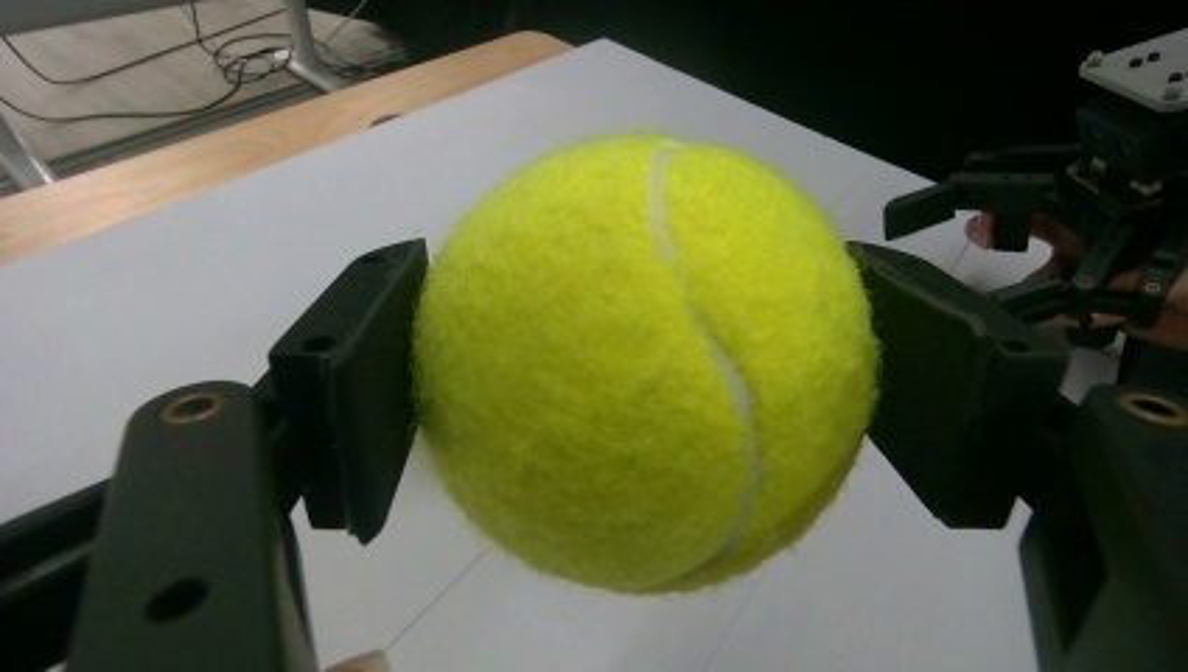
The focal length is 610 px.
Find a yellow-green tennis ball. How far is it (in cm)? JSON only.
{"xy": [645, 348], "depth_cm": 7.4}
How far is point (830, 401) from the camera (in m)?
0.081
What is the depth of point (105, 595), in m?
0.049
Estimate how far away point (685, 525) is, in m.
0.080
